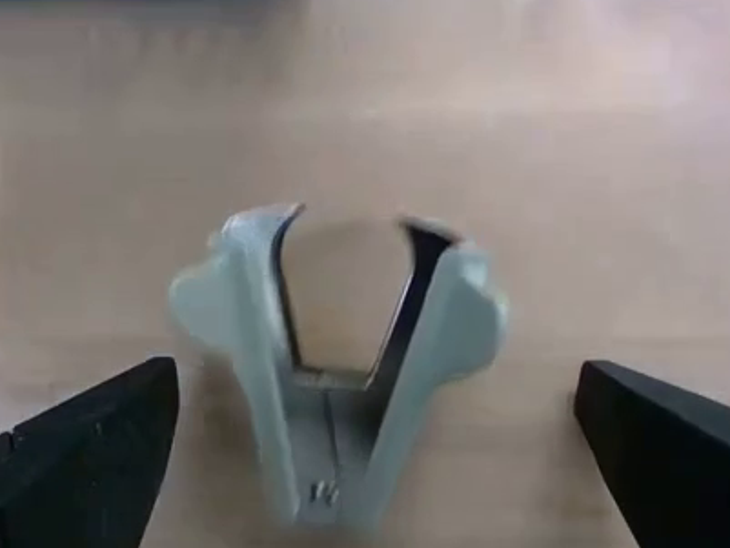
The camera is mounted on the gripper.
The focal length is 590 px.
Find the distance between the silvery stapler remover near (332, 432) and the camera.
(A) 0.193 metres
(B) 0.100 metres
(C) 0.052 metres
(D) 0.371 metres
(B) 0.100 metres
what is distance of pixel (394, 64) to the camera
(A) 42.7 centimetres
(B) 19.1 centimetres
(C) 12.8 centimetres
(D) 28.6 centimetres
(C) 12.8 centimetres
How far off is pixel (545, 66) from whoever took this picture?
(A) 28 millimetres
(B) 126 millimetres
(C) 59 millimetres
(B) 126 millimetres
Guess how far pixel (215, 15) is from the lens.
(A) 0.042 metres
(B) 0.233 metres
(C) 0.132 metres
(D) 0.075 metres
(C) 0.132 metres
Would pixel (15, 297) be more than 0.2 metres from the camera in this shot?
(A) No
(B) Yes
(A) No
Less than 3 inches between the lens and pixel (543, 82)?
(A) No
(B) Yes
(A) No
